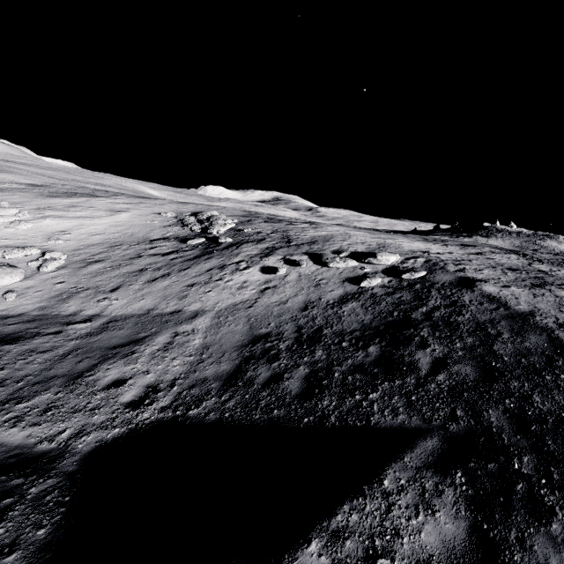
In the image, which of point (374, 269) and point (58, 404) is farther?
point (374, 269)

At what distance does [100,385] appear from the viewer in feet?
24.6

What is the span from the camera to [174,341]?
933 cm

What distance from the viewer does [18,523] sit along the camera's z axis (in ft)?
14.5

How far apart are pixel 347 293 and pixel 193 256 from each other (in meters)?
9.03

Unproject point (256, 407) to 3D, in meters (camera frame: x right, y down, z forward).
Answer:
(-0.62, 2.98, 6.70)

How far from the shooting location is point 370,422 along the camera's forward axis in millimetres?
5977

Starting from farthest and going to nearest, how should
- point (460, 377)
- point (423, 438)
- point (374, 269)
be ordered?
1. point (374, 269)
2. point (460, 377)
3. point (423, 438)

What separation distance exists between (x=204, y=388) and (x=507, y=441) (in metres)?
6.63

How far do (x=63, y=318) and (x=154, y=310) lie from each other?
3.43 meters

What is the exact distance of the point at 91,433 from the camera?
626 centimetres

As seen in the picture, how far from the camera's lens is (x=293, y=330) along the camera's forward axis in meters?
9.45

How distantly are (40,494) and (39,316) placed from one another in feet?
28.7

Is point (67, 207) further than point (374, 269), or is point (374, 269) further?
point (67, 207)

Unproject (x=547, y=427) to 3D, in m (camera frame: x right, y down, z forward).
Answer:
(5.05, 2.77, 5.36)

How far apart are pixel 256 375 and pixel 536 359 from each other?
7.05m

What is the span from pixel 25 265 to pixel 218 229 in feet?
34.4

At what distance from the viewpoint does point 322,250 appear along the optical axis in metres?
15.8

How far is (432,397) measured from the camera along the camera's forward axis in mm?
6395

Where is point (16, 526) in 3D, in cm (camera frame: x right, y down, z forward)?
(-413, 380, 438)

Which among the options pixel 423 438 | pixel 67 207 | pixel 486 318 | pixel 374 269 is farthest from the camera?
pixel 67 207

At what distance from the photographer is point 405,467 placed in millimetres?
4906

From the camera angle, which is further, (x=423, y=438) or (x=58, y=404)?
(x=58, y=404)
